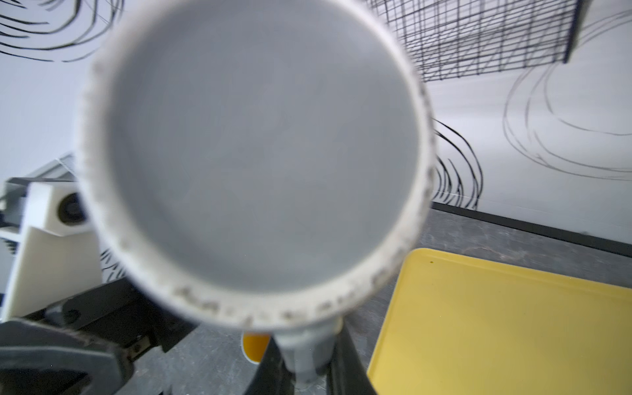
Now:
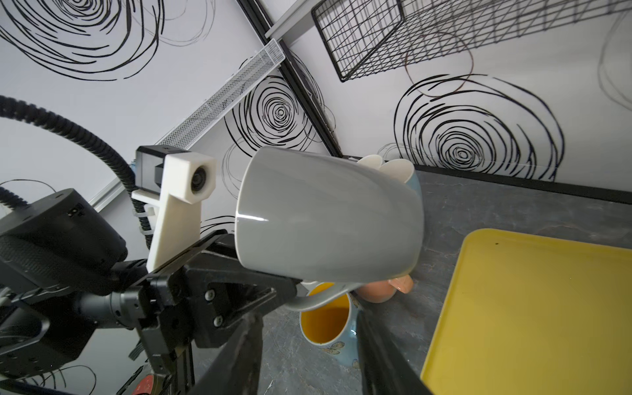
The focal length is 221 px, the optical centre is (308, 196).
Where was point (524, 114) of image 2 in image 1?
[453, 151]
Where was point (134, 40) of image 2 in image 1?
[82, 24]
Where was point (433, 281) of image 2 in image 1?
[377, 297]
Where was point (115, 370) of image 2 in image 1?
out of view
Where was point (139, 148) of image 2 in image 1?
moved
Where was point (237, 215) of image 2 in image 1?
moved
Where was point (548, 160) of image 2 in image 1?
[471, 192]
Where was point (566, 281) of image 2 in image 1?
[482, 296]
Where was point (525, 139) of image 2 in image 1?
[455, 172]
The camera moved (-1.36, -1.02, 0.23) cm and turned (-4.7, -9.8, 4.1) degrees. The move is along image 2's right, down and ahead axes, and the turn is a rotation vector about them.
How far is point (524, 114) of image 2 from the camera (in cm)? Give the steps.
Same point in image 1: (453, 151)
Lens distortion: small
With the camera's turn undone = (453, 151) rotated by (4.7, 9.8, -4.1) degrees = (514, 110)
Disparity in x = 514 - 524 = -10 px
Pixels from centre = 514 - 308 = 206 px
Depth = (focal length * move right - pixels from centre * move ahead) / disparity = (221 * (-1.36) - 206 * 0.23) / (-10) = (-300.56 - 47.38) / (-10) = -347.94 / (-10) = 34.8 cm
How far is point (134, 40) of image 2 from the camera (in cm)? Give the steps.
Same point in image 1: (82, 24)
Lens distortion: small, but non-square pixels can throw off triangulation
Depth by eye ~ 50.9 cm
